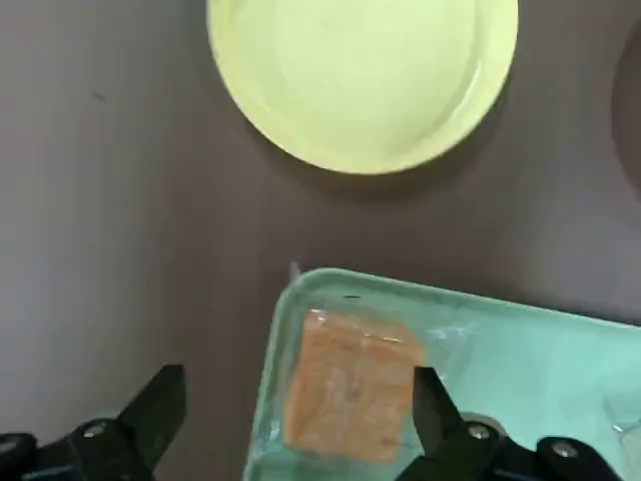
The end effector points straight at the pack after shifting 0.023 metres to the right and 0.035 metres down.
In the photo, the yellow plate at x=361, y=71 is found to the right of the gripper.
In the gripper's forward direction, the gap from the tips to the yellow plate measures 0.112 metres.
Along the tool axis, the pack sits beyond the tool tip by 0.058 metres.
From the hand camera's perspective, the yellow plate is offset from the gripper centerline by 0.149 metres up.
